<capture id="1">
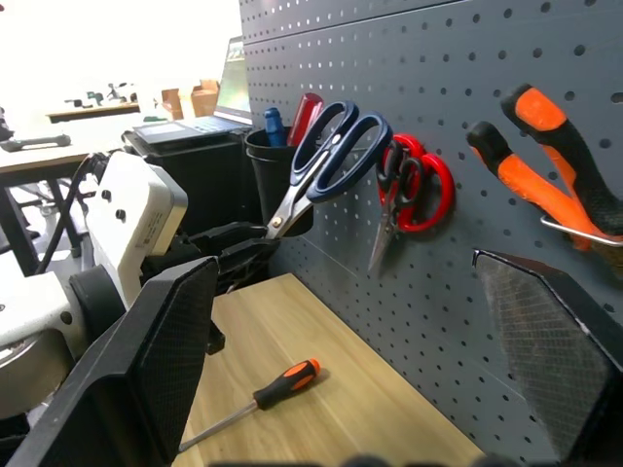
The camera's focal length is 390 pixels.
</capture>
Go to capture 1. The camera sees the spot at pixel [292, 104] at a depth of 52.3 cm.
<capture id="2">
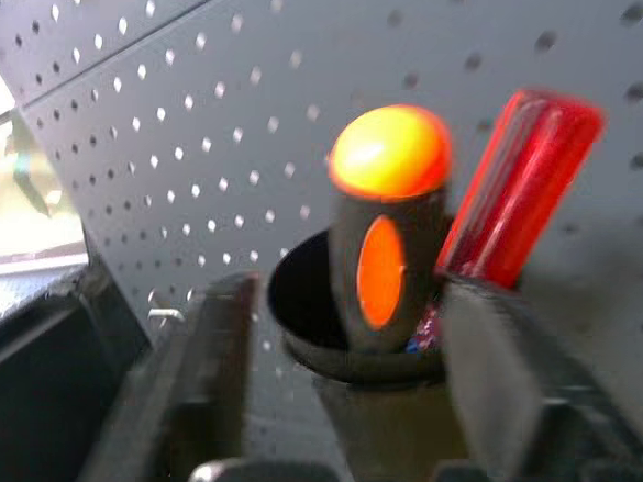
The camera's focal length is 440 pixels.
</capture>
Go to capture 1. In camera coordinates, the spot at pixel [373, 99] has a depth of 36.8 cm.
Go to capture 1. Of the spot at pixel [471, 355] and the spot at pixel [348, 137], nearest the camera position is the spot at pixel [348, 137].
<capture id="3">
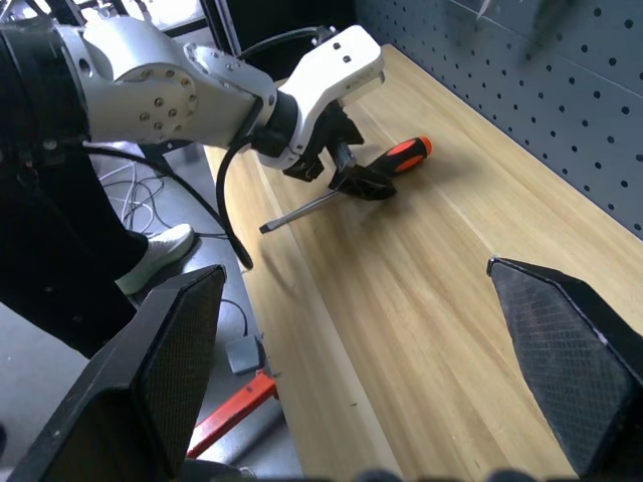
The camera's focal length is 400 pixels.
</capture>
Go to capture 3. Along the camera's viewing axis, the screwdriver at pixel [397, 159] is 37.2 cm out.
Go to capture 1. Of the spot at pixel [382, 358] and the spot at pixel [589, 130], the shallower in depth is the spot at pixel [589, 130].
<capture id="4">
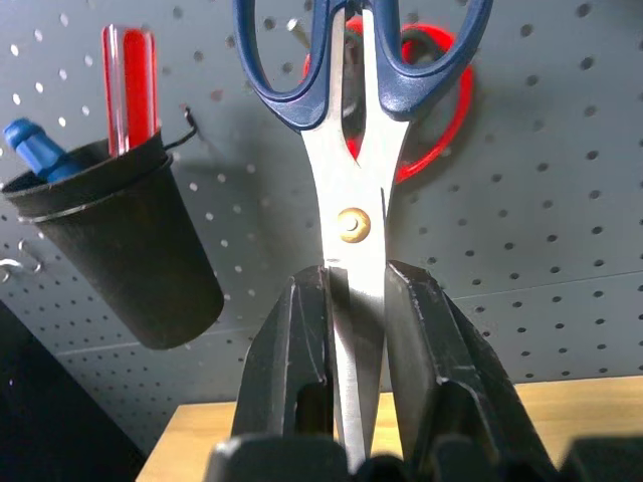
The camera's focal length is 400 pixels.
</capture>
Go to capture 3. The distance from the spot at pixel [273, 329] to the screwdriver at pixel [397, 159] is 19.3 cm.
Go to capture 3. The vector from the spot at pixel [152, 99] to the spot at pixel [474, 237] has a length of 25.5 cm.
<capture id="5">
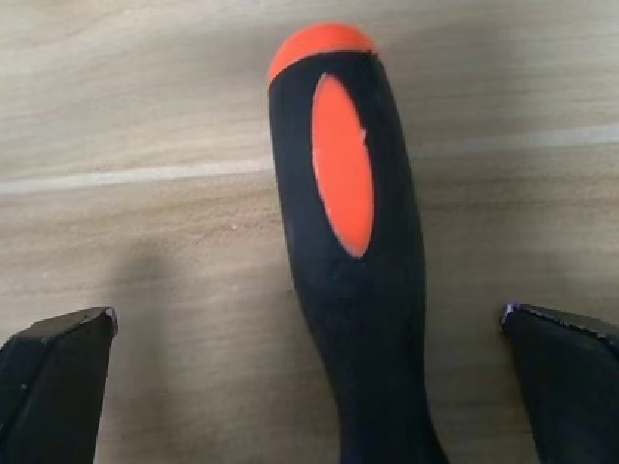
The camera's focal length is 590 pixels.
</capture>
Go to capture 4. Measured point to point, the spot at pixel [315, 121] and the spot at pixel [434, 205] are 16.3 cm apart.
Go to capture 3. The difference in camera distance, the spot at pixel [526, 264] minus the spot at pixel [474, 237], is -22.9 cm.
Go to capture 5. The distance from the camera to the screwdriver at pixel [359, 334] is 9.6 cm.
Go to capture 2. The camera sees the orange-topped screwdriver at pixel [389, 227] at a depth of 9.4 cm.
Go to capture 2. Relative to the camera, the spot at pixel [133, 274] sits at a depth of 34.0 cm.
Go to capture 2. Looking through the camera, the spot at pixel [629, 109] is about 15.8 cm away.
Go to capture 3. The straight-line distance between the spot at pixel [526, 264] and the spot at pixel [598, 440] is 4.1 cm.
